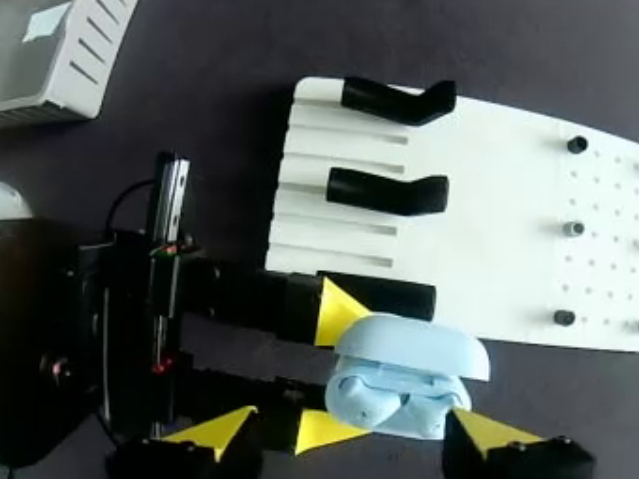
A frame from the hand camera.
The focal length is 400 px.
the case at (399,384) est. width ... 5 cm
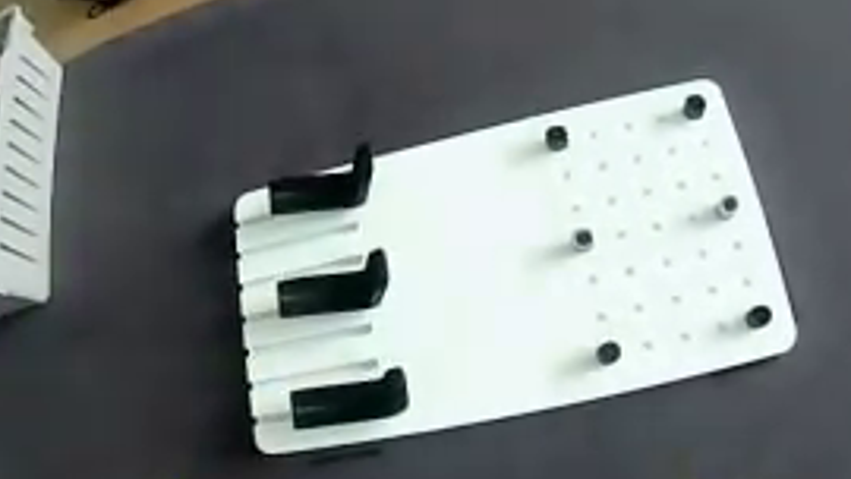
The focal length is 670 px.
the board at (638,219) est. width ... 16 cm
